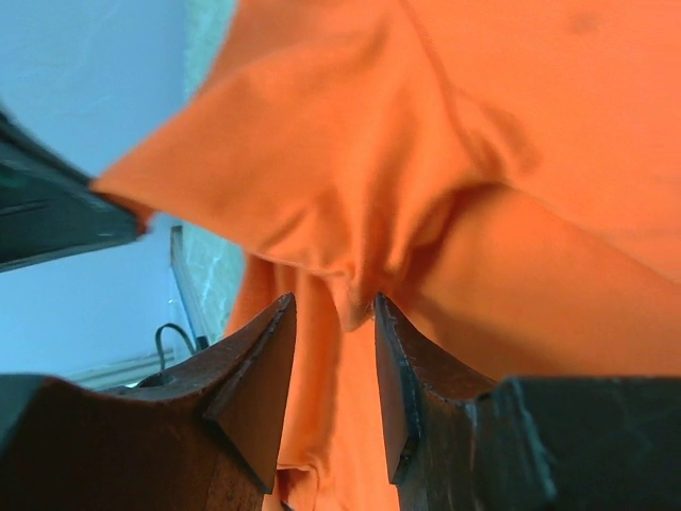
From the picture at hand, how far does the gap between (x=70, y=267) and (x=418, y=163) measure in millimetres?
619

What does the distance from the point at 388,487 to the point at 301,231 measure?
4.87 inches

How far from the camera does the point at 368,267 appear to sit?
0.470ft

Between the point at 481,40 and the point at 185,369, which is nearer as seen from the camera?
the point at 185,369

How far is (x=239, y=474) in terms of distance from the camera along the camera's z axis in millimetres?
79

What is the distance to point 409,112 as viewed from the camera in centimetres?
13.0

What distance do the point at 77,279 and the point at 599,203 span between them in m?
0.69

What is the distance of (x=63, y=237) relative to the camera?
0.18 meters

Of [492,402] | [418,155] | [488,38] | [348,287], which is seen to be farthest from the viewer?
[348,287]

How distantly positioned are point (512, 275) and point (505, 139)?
1.47 inches

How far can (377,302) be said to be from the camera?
0.14 metres

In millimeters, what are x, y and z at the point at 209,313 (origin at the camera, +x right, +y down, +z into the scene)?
(-163, 70, 486)

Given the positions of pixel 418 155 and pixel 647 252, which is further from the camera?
pixel 418 155

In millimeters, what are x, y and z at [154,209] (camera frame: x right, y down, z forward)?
(-84, -19, 180)

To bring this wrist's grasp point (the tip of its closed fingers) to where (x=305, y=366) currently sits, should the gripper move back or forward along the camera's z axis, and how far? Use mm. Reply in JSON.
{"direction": "forward", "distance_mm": 70}

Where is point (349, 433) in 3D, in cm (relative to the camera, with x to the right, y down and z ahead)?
(0.0, 9.3, 21.5)

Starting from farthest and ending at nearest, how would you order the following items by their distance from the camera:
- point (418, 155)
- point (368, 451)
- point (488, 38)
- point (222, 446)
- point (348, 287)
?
point (368, 451), point (348, 287), point (418, 155), point (488, 38), point (222, 446)

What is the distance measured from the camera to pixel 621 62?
0.287 feet

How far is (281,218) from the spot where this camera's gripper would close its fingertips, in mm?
39

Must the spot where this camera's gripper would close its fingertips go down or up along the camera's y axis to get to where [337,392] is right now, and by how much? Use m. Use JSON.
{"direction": "down", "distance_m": 0.055}

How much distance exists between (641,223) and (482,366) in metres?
0.06

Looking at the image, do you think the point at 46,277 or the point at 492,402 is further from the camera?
the point at 46,277

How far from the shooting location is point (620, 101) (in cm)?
8.8

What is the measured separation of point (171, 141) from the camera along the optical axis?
0.17 m

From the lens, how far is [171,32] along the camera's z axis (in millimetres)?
442

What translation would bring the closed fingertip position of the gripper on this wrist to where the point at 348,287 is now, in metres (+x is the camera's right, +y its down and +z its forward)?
(0.005, -0.006, 0.002)

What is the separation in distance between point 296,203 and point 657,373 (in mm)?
119
